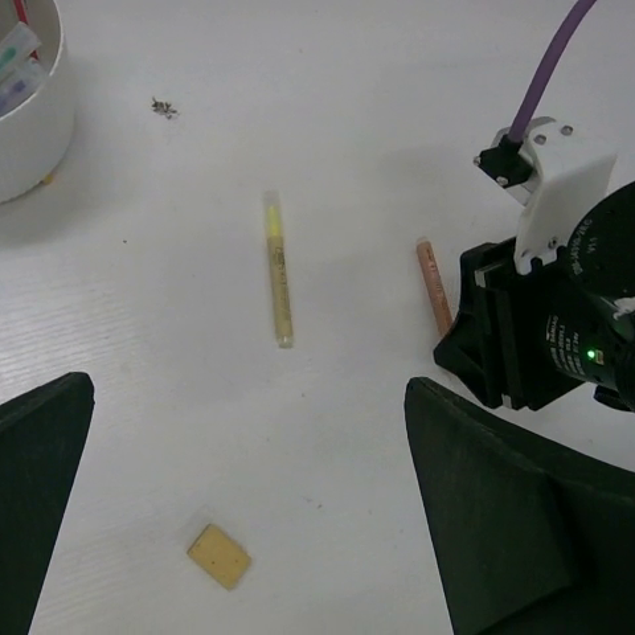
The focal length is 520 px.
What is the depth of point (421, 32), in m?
0.491
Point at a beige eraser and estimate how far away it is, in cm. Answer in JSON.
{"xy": [214, 552], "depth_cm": 30.3}
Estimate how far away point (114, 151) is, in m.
0.380
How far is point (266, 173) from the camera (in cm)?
40.3
